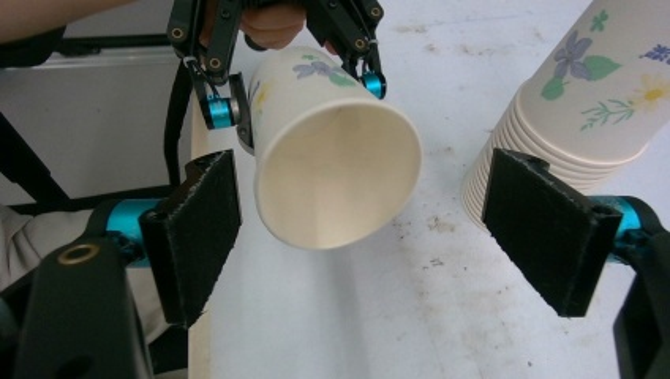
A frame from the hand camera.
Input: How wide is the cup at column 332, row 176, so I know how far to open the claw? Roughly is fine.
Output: about 0.06 metres
